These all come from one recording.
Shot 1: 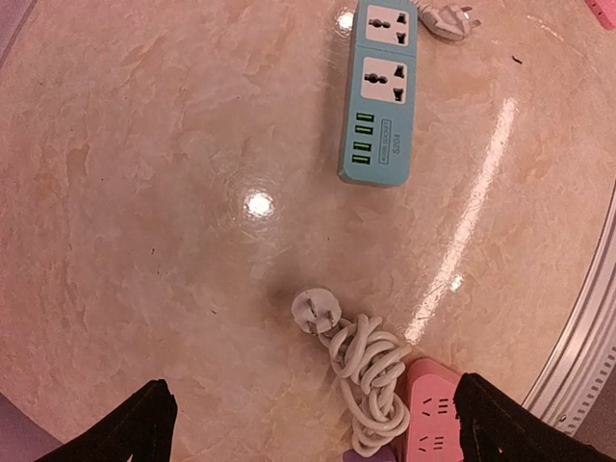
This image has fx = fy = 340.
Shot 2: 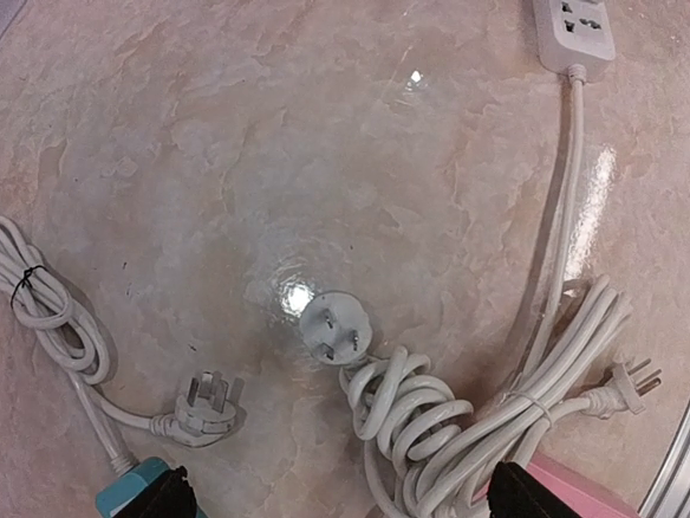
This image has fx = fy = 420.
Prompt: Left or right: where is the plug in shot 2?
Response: Right.

